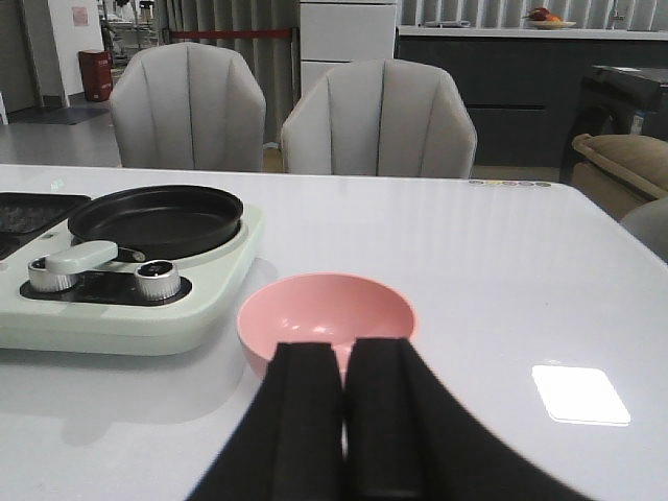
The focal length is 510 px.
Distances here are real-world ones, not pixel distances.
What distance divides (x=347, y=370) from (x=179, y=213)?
1.623 feet

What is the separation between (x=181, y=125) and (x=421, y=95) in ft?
2.830

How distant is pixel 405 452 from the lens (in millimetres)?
81

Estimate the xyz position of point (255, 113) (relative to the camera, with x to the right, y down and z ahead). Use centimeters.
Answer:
(-24.5, -40.3, 165.3)

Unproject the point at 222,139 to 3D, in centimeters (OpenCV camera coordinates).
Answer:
(-36.9, -33.7, 175.0)

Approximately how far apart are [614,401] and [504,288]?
0.570 ft

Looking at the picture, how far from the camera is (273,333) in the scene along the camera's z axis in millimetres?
401

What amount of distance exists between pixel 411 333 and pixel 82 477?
22.8cm

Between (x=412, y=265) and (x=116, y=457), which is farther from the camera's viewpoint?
(x=412, y=265)

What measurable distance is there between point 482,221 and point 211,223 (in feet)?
1.247

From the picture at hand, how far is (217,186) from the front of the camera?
83.2 cm

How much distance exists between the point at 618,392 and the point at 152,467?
339 mm

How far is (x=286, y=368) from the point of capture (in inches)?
3.95

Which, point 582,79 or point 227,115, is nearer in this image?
point 227,115

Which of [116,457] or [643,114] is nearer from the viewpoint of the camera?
[116,457]

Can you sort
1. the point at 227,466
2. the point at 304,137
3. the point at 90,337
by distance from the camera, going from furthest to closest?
the point at 304,137, the point at 90,337, the point at 227,466

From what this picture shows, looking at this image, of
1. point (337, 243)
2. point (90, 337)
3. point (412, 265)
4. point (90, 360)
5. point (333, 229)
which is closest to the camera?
point (90, 337)

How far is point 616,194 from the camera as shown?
4.524 feet

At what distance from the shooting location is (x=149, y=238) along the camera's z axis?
0.500 metres

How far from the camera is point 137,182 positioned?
851 mm

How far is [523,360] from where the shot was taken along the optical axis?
430mm

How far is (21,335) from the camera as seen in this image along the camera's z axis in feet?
1.264

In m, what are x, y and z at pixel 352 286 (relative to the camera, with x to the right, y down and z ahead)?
(0.018, 0.040, 0.431)
